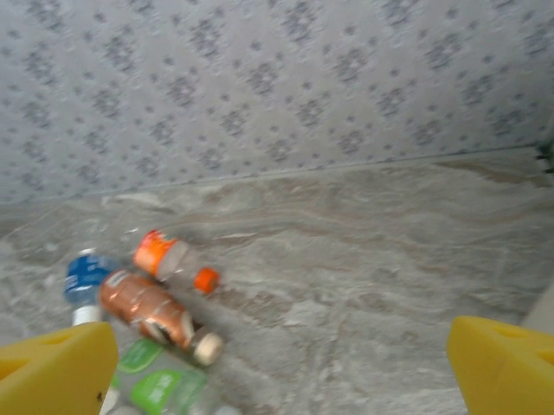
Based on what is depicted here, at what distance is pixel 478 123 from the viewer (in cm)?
50.3

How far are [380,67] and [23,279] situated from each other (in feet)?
2.009

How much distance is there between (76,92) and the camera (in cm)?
47.3

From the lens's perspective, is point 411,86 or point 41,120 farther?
point 41,120

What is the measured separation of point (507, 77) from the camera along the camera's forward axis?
0.447 metres

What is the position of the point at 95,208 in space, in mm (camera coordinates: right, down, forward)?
(-323, 2, 595)

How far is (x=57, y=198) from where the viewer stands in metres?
0.633

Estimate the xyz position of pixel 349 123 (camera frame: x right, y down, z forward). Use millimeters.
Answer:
(107, -128, 508)

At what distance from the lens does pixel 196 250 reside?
1.607ft

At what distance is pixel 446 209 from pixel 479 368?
0.431m

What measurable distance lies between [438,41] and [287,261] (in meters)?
0.337

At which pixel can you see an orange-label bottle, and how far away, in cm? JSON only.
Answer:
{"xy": [162, 254], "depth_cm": 44.2}

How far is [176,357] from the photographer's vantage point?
0.355 m

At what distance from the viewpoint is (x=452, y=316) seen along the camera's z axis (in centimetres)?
37.9

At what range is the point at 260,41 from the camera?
415mm

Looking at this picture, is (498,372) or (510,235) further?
(510,235)

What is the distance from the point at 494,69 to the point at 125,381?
577mm
